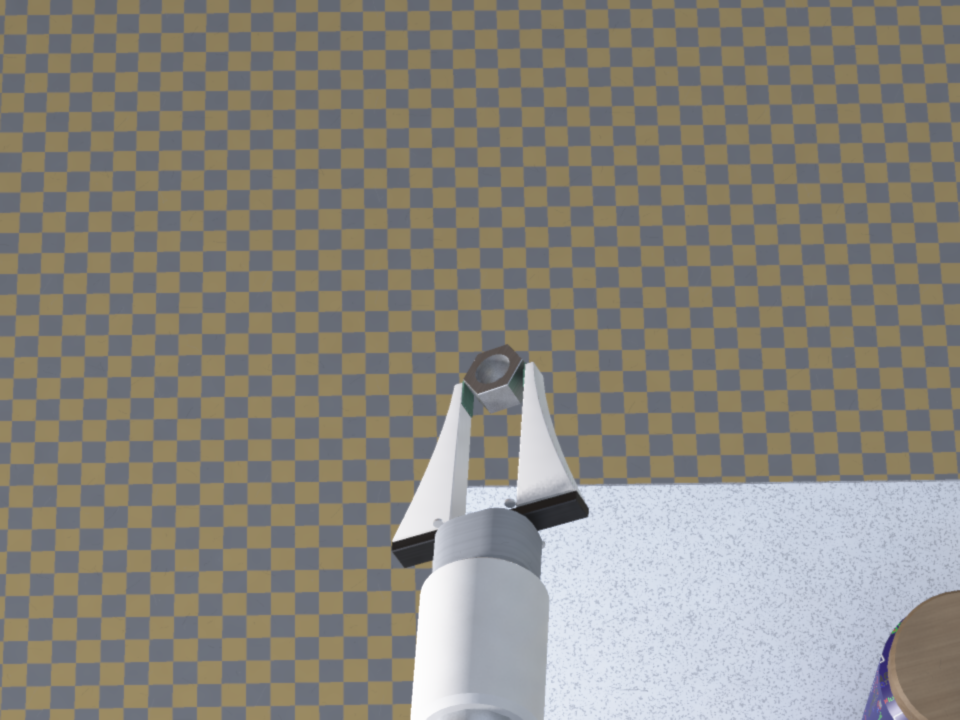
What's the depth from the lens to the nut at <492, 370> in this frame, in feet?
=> 5.4ft.
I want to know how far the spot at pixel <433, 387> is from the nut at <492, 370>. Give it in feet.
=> 3.7ft.
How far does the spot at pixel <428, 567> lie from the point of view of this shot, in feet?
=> 8.9ft.
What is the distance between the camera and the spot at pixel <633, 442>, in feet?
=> 9.1ft.
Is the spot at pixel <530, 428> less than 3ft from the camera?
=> Nope.
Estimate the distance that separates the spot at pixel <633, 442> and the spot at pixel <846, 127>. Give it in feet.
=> 1.1ft.
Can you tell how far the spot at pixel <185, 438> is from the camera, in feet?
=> 9.1ft.
